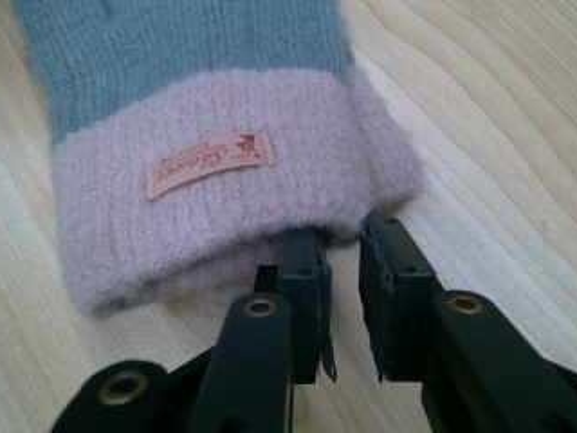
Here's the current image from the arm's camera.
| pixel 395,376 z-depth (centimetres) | 8 |
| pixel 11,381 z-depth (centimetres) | 12 |
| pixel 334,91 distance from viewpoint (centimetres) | 12 |
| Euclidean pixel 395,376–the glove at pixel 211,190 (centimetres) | 5 |
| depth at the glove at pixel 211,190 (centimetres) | 9 |
